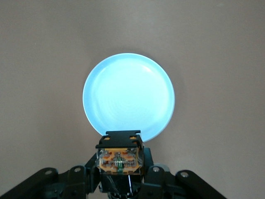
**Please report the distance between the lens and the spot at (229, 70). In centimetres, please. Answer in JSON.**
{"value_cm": 32.7}

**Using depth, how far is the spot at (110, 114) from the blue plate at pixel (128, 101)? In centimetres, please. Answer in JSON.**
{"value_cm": 5.0}

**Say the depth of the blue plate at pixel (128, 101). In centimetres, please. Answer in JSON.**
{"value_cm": 34.2}

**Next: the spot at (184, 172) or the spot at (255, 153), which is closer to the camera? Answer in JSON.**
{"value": "spot at (184, 172)"}

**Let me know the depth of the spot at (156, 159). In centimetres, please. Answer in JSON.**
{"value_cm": 36.5}

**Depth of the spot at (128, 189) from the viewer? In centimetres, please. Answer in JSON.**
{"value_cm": 13.1}

